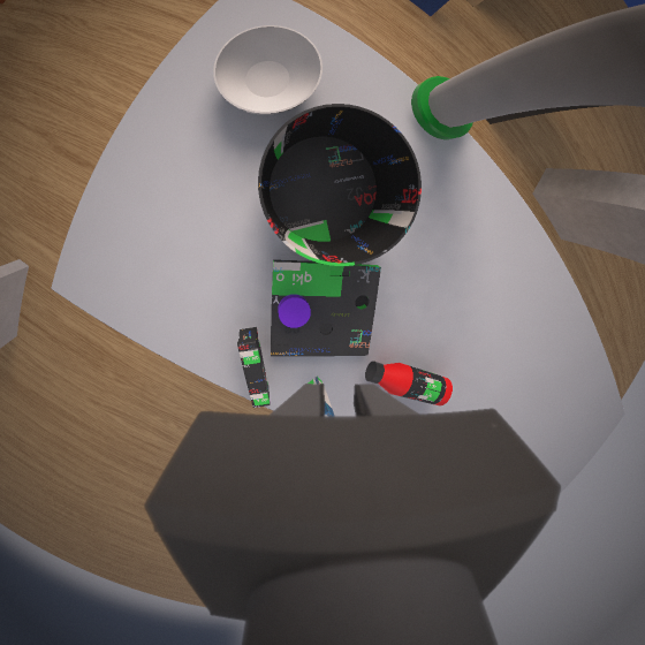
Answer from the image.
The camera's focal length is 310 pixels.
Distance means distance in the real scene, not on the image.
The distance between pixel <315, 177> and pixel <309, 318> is 17.2 cm.
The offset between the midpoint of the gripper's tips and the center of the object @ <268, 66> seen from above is 24.5 cm.
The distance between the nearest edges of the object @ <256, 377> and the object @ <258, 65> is 25.4 cm.
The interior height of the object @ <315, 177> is 9.6 cm.
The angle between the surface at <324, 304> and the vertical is 90°.
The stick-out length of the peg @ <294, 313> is 1.4 cm.
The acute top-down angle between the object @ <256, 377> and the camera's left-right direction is 85°.
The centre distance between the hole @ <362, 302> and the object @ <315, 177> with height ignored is 15.0 cm.
